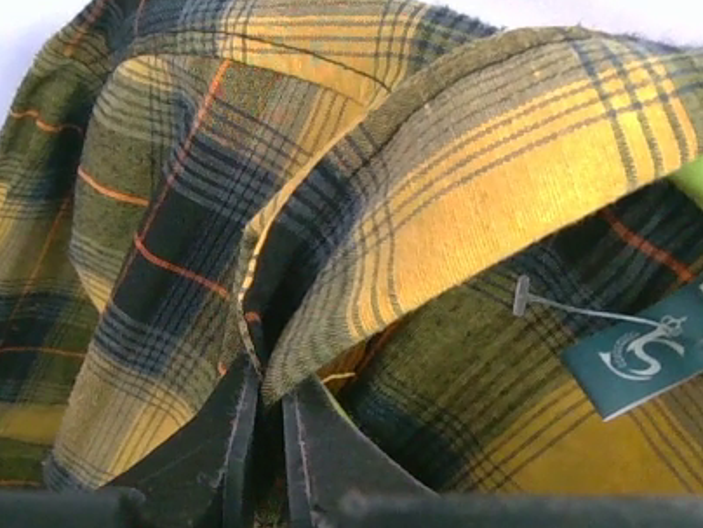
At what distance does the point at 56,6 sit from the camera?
0.23 meters

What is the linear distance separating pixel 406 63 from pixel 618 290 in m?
0.07

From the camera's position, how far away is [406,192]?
4.82 inches

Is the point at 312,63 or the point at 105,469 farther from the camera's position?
the point at 105,469

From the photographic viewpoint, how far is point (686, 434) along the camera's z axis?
0.15 m

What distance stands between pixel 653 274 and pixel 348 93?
0.08 meters

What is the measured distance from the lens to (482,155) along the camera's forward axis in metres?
0.12

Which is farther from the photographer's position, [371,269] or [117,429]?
[117,429]

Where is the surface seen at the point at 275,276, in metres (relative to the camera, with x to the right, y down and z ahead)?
(-0.017, 0.003, 0.146)

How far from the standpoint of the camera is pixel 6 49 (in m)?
0.24

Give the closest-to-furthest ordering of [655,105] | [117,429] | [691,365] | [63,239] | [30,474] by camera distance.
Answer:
1. [655,105]
2. [691,365]
3. [117,429]
4. [63,239]
5. [30,474]

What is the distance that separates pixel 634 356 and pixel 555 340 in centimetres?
1.9

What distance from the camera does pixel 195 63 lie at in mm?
182

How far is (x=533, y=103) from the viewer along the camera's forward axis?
0.11 m

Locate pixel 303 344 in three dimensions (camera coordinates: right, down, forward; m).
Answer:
(-0.009, 0.015, 0.123)

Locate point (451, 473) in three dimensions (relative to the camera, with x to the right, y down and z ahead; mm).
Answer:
(25, 53, 173)

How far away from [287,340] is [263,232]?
0.091ft

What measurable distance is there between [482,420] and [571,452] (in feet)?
0.07

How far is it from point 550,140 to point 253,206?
8.6cm

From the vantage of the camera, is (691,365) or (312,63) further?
(312,63)

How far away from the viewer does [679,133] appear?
106 mm

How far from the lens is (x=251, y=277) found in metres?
0.14

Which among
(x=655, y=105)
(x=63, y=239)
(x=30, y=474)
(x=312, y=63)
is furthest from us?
(x=30, y=474)
